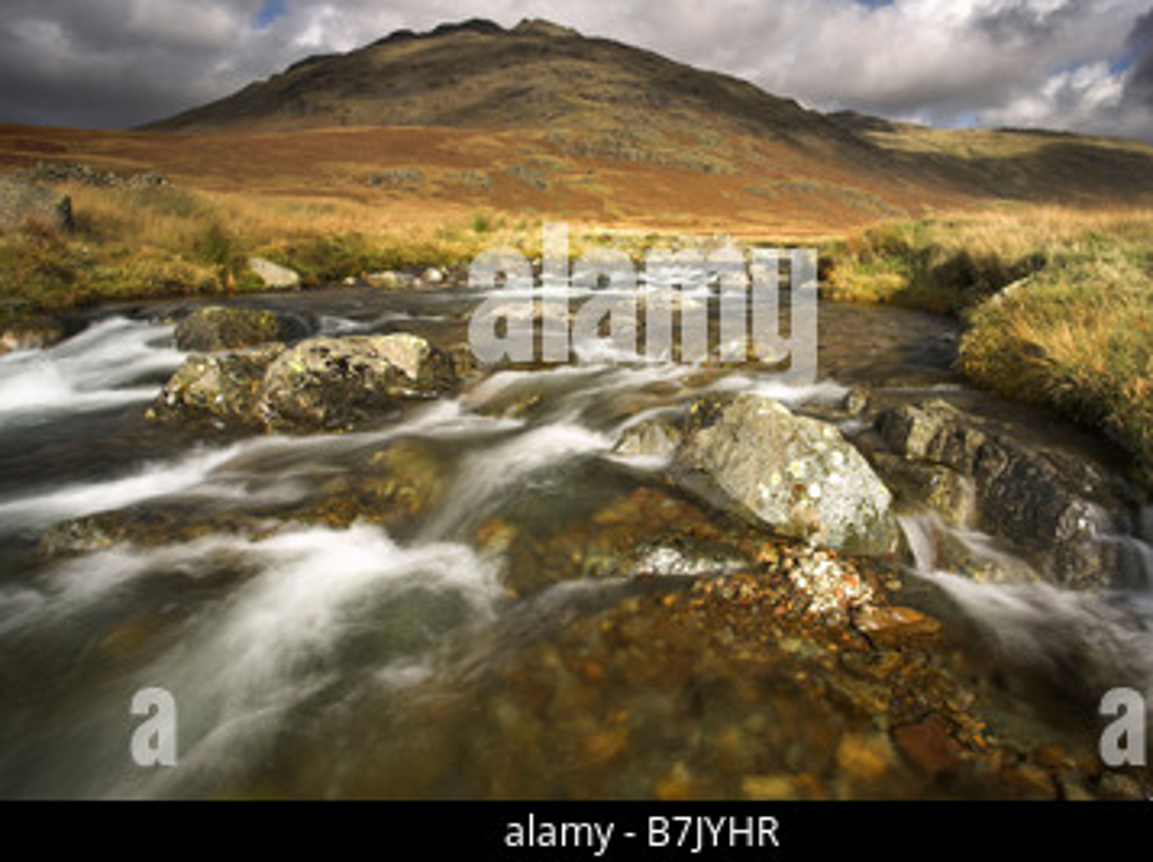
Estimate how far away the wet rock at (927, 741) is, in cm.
252.5
